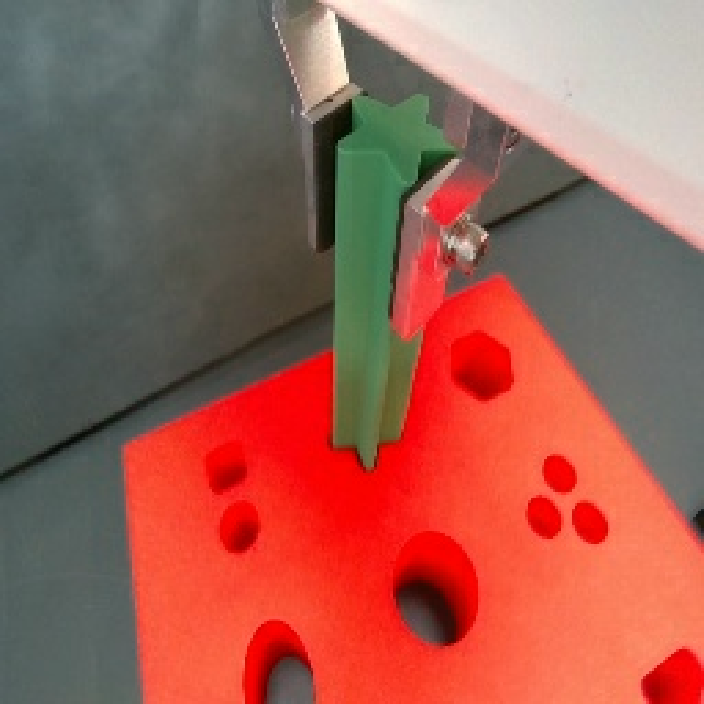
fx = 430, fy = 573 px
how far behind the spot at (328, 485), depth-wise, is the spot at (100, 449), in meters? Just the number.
0.071
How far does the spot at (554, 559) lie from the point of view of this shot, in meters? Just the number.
0.184
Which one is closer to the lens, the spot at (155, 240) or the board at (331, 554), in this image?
board at (331, 554)
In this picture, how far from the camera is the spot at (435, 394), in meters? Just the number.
0.227
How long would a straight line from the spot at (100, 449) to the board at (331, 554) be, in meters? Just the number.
0.175
